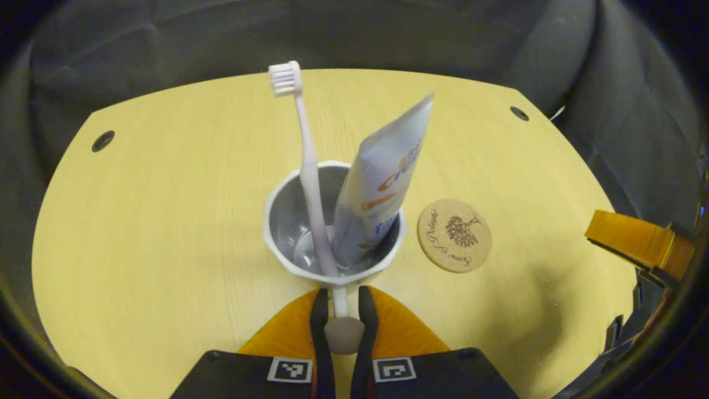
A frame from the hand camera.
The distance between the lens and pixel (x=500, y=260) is 9 inches.
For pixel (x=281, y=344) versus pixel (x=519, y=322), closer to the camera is pixel (x=281, y=344).
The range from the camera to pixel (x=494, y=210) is 11 inches.
